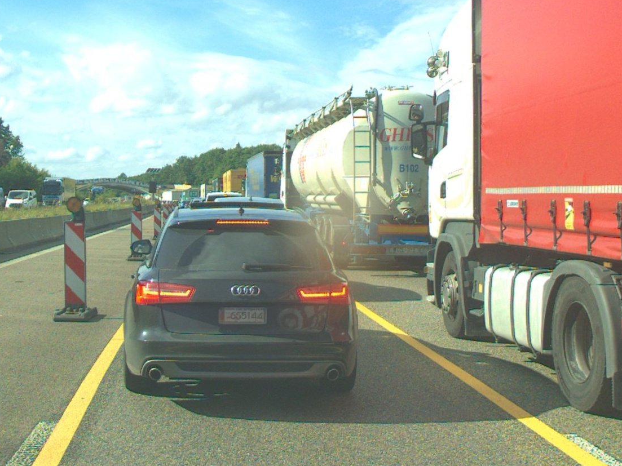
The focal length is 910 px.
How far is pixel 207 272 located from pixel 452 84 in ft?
18.0

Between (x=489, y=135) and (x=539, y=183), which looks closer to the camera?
(x=539, y=183)

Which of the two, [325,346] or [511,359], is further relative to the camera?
[511,359]

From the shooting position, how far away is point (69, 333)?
1024cm

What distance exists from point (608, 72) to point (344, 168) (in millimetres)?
13372

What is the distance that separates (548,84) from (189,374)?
3.70 m

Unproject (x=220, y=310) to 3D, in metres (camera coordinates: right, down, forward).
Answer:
(-0.65, 0.53, 6.59)

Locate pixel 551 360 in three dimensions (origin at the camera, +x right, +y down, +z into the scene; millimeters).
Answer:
(2024, 1025, 7924)

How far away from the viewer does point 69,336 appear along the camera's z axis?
10024 mm

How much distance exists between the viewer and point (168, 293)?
6484 millimetres

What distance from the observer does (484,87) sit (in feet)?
31.1

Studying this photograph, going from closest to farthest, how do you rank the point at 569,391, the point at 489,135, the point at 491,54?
the point at 569,391, the point at 491,54, the point at 489,135

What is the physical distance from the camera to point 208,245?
6.58 m

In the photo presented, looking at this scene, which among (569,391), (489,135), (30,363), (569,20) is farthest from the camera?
(489,135)

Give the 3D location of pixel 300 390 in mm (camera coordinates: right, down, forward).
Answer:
(-86, 1135, 6971)

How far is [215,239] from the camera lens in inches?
258

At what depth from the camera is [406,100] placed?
19002 mm

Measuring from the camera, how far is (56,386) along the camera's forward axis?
24.0 feet

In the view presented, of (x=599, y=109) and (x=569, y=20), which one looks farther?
(x=569, y=20)

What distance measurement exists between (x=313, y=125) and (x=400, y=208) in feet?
25.2

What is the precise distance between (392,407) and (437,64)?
213 inches

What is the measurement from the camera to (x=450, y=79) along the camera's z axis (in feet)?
36.2

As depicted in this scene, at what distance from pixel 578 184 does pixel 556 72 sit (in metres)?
0.89
